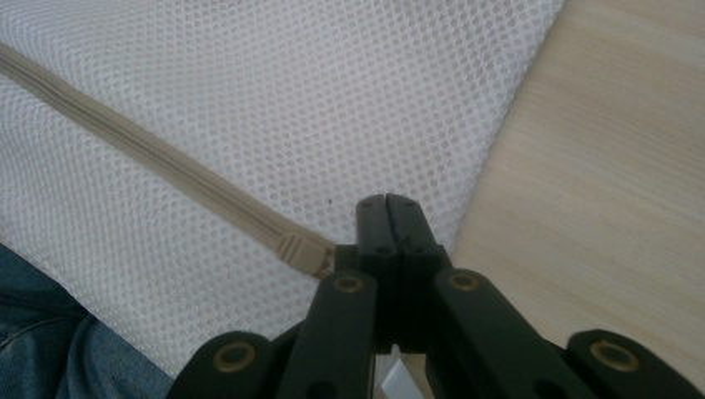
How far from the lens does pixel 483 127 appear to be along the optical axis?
13.6 centimetres

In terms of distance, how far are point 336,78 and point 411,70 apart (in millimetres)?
30

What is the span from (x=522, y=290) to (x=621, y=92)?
0.265 feet

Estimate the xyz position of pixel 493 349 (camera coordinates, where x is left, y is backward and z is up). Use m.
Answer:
(-0.020, -0.052, -0.022)

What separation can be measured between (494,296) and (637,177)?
102mm

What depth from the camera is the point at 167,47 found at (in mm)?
163

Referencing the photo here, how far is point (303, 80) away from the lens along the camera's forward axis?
0.149 meters

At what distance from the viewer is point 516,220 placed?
0.436 feet

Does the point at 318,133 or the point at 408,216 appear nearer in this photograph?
the point at 408,216

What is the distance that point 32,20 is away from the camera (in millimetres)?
174

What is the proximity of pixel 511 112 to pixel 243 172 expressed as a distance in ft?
0.341

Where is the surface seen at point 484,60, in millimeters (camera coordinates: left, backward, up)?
(-51, -138, 53)

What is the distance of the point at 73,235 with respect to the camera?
16.0 centimetres

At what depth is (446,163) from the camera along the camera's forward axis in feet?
0.448

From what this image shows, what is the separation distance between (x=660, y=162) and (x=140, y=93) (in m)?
0.208

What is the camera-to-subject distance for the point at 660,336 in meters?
0.120

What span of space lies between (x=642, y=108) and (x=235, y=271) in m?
0.156

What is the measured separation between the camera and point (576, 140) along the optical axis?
0.132 m

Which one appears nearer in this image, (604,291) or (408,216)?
(408,216)

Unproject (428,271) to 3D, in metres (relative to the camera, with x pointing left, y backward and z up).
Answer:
(-0.016, -0.076, -0.015)
